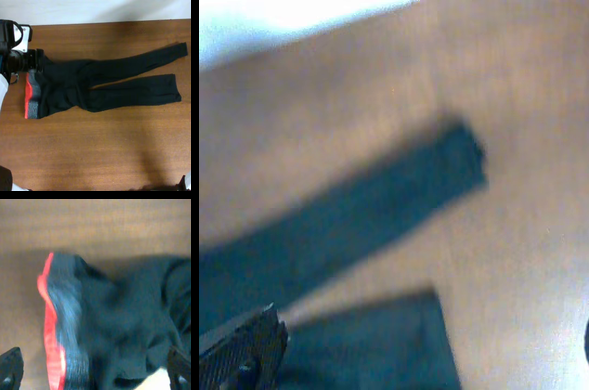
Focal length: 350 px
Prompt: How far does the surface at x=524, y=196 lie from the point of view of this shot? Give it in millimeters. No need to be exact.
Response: Approx. 306 mm

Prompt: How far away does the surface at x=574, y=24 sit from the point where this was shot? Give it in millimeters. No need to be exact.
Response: Approx. 304 mm

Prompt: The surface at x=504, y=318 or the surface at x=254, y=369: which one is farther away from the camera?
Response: The surface at x=504, y=318

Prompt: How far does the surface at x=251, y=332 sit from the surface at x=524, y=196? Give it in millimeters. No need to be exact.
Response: Approx. 269 mm

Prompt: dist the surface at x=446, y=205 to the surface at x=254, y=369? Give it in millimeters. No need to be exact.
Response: Approx. 255 mm

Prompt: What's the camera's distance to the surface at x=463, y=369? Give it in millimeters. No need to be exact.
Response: Approx. 311 mm

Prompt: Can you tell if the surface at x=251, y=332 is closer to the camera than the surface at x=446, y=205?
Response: Yes

